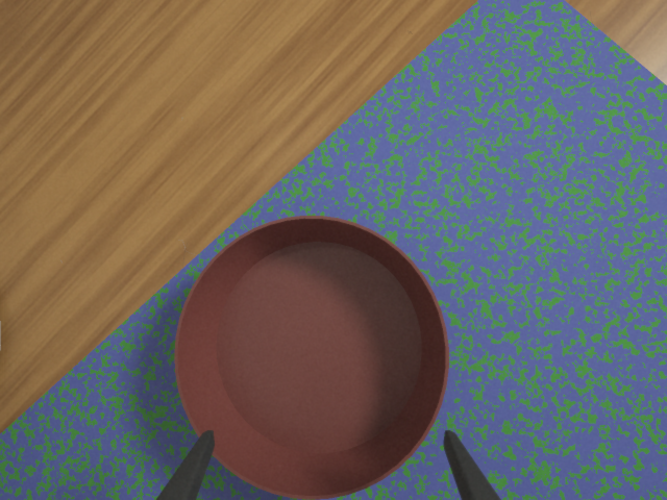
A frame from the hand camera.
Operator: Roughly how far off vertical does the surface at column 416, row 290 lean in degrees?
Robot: 15°
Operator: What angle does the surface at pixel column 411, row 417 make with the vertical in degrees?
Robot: 16°
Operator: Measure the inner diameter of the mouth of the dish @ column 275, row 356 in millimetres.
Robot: 94 mm
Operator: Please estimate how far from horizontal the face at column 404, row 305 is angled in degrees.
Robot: 0°
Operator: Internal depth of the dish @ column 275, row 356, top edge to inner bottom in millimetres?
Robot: 23 mm
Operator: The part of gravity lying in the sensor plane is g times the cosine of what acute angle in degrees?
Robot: 81°
